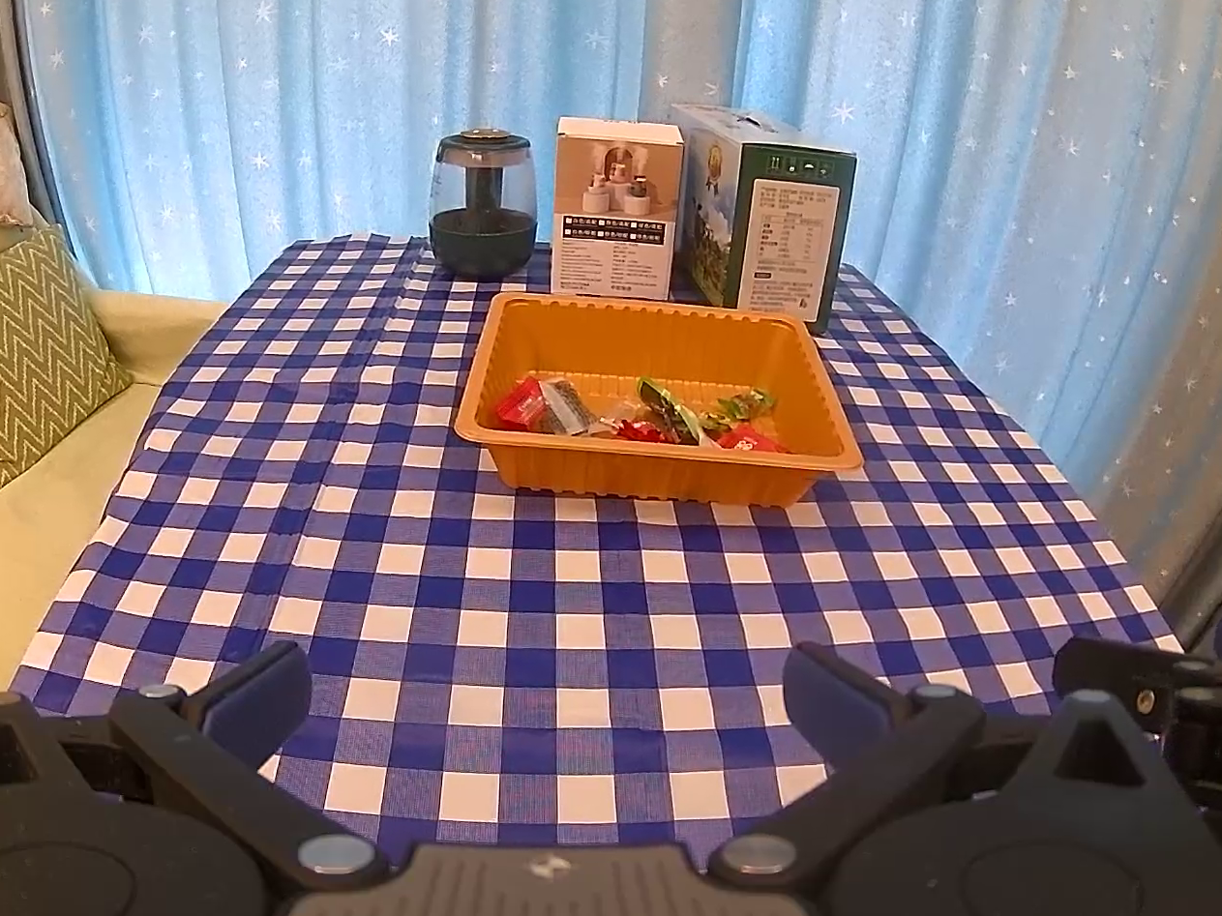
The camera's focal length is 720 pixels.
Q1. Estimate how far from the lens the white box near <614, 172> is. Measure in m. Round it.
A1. 0.72 meters.

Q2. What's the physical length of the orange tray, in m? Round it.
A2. 0.28 meters.

